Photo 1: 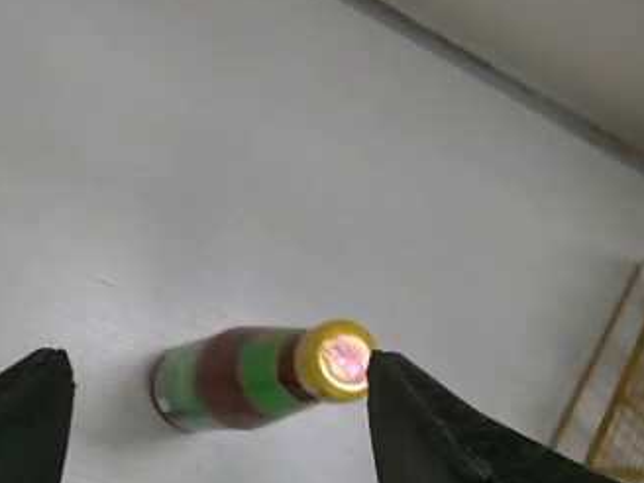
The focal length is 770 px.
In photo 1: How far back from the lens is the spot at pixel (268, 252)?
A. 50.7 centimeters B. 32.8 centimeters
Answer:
A
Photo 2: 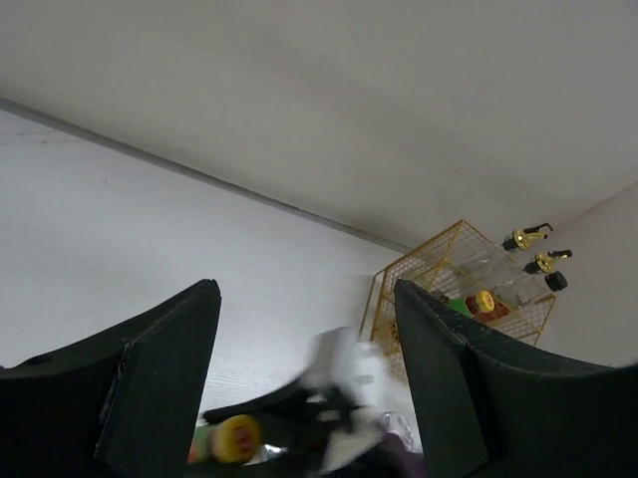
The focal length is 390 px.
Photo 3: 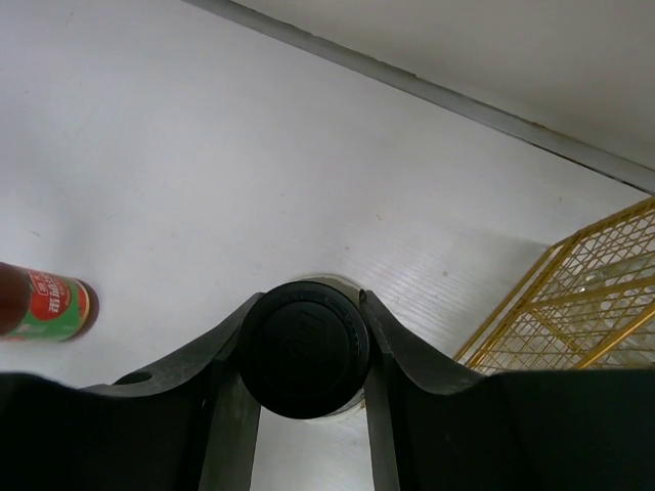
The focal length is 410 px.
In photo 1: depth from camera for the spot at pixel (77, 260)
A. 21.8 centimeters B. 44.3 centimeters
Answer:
B
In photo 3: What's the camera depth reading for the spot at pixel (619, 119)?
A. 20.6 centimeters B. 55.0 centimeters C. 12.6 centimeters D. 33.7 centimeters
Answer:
D
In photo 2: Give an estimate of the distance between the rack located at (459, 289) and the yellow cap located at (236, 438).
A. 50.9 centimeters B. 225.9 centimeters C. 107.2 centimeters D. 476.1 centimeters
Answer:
A
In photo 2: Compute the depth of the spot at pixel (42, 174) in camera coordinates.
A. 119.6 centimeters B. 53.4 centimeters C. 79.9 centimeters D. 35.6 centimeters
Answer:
B
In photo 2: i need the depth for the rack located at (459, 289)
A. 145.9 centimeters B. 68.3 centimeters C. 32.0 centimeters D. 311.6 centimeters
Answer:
B
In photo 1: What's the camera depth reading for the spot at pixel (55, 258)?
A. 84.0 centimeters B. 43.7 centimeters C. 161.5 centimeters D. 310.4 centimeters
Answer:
B
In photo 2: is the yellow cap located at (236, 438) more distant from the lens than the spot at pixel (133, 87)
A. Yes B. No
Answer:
B
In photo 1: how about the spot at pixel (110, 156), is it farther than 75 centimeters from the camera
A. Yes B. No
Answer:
B
